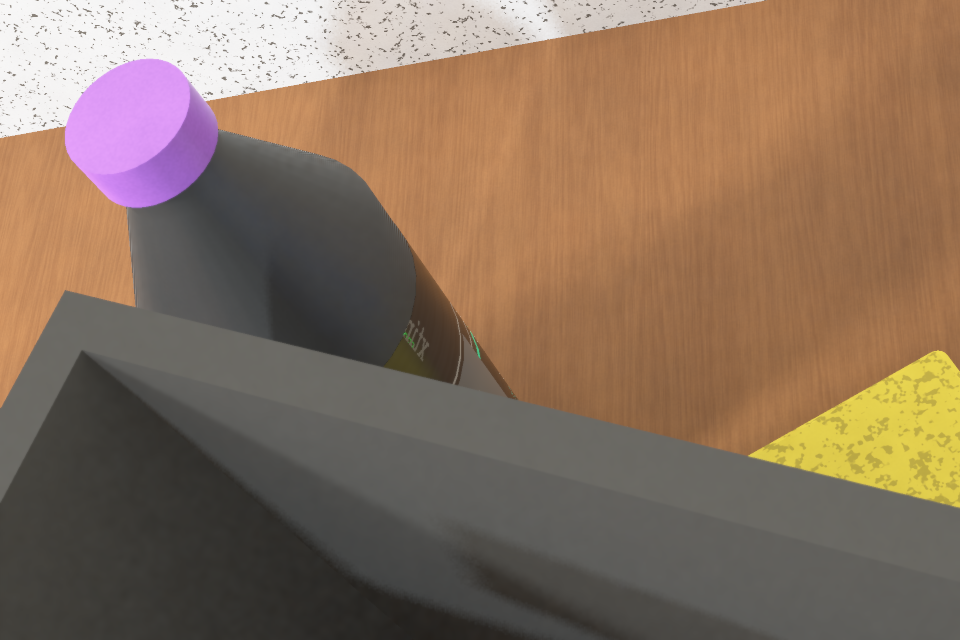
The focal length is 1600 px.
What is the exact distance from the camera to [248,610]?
14.30 inches

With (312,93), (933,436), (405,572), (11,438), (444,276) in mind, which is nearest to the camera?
(11,438)

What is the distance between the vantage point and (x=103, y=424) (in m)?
0.307

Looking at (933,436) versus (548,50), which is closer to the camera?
(933,436)

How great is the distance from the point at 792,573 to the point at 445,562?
105 mm

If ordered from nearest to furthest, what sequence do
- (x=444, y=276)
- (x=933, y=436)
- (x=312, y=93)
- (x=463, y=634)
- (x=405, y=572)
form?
(x=405, y=572) → (x=463, y=634) → (x=933, y=436) → (x=444, y=276) → (x=312, y=93)

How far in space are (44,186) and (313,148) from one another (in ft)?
0.390

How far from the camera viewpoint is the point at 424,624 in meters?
0.412

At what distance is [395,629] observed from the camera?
1.403ft

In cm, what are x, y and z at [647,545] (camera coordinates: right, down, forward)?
(2.8, 3.8, 26.7)

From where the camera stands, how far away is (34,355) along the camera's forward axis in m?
0.300

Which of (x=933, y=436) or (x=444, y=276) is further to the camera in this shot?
(x=444, y=276)

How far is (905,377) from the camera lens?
1.494 feet

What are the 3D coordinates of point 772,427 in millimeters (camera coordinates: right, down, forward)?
(89, 33, 488)

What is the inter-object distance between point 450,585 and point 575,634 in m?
0.030

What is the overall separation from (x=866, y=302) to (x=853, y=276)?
10 mm

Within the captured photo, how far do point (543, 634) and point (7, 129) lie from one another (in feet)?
1.287

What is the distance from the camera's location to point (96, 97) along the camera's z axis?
346 millimetres

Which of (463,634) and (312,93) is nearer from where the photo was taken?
(463,634)

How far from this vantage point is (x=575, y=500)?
0.260 metres

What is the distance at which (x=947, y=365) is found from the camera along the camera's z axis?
1.486 ft

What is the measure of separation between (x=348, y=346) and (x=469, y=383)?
62 millimetres

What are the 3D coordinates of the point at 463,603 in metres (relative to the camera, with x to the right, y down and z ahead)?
(-0.004, 0.065, 0.369)
